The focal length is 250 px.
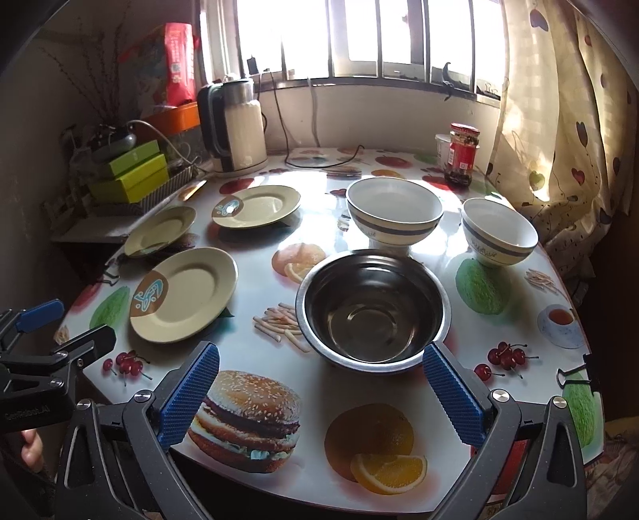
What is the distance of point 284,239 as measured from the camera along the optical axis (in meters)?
0.328

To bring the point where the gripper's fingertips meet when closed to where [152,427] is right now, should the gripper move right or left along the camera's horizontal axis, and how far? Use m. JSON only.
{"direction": "left", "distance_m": 0.053}

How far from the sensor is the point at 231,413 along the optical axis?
0.535ft

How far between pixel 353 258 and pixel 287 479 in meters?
0.200

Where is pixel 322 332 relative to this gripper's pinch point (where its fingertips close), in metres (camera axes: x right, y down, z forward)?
(0.002, 0.014, 0.073)

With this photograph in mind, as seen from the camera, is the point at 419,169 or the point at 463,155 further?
the point at 419,169

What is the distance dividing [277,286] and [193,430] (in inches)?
6.76

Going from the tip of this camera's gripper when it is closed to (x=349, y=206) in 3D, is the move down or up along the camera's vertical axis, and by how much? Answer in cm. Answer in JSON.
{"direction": "up", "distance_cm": 10.5}

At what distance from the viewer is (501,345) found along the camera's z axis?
0.185 m

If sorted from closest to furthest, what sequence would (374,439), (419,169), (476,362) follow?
(374,439) → (476,362) → (419,169)

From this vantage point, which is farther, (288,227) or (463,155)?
(463,155)

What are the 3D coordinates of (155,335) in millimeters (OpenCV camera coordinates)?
(-171, 66, 209)

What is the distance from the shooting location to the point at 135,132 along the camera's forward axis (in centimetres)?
44.9

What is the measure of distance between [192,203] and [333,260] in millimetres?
379

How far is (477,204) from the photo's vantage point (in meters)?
0.276

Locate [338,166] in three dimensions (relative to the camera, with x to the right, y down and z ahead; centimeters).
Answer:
(4.6, -24.7, 54.0)

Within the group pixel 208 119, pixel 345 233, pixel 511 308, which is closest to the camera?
pixel 511 308

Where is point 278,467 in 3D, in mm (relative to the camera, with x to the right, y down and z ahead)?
(-29, 139, 132)

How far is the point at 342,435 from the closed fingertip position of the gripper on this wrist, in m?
0.086

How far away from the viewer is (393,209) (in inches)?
11.38

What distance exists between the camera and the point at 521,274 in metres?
0.248

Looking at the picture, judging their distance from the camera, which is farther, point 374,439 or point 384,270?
point 384,270

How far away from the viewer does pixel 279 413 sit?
0.543 feet

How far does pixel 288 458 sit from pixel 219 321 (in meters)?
0.149

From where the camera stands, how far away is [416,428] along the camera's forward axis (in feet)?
0.481

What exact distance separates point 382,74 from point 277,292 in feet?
2.196
